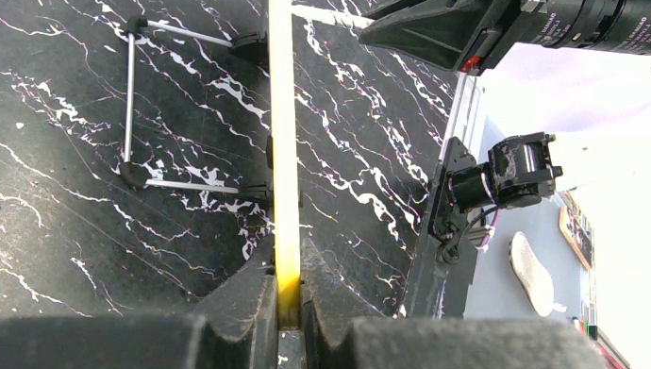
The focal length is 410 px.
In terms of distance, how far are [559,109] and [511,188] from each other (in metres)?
0.370

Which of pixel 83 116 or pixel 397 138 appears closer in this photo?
pixel 83 116

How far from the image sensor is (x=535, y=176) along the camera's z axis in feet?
1.711

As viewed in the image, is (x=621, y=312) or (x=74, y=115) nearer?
(x=74, y=115)

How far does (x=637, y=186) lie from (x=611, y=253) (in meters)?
0.175

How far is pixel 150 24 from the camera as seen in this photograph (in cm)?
36.5

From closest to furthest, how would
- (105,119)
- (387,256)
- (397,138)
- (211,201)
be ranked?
(105,119) → (211,201) → (387,256) → (397,138)

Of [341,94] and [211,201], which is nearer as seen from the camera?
[211,201]

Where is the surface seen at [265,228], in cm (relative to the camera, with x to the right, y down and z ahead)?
(-5.9, 4.3, 39.3)

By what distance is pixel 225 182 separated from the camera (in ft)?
1.234

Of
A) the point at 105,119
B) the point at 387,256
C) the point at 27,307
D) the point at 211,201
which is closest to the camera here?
the point at 27,307

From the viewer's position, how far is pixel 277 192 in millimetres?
109

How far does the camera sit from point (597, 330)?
88.3cm

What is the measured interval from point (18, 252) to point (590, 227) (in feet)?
3.837

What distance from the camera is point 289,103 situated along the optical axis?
4.54 inches

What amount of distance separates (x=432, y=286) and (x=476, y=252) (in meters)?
0.141

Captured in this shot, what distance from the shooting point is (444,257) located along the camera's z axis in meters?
0.578

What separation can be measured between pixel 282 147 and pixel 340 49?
474 millimetres

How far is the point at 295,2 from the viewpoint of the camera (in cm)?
51.8

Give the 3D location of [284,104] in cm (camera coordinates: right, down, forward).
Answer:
(-1.2, -2.2, 11.5)

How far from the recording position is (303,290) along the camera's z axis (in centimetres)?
9.0

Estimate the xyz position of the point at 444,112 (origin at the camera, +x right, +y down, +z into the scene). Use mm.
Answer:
(198, -120, 702)

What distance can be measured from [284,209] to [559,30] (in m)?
0.270
